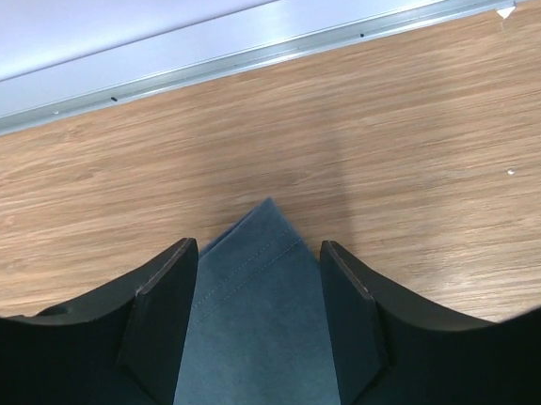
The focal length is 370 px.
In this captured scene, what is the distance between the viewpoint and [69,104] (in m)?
0.201

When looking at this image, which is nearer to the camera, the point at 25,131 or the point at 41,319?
the point at 41,319

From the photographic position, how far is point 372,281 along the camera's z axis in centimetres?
10.0

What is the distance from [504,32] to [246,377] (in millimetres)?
176

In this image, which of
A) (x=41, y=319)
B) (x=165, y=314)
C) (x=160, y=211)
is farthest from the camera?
(x=160, y=211)

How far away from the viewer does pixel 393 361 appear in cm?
6.9

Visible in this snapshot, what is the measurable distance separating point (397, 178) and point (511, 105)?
0.051 metres

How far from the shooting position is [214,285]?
0.533 ft

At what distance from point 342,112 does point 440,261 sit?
2.85 inches

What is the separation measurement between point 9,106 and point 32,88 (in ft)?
0.058

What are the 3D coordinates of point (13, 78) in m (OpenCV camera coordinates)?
(-0.147, -0.071, 0.206)

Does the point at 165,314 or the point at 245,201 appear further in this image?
the point at 245,201

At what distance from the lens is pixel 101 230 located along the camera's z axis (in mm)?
175

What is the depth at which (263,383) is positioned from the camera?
6.15 inches

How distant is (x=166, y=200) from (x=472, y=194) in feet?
0.425

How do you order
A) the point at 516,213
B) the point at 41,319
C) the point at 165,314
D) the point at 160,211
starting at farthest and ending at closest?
the point at 160,211 → the point at 516,213 → the point at 165,314 → the point at 41,319

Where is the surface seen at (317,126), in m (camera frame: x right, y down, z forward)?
(0.020, -0.032, 0.158)

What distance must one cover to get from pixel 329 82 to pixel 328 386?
0.127 m

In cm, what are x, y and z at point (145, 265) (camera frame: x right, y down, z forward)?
(-3.8, 1.9, 11.1)

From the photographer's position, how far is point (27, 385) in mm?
49

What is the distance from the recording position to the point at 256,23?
181mm

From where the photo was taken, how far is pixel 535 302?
139 millimetres
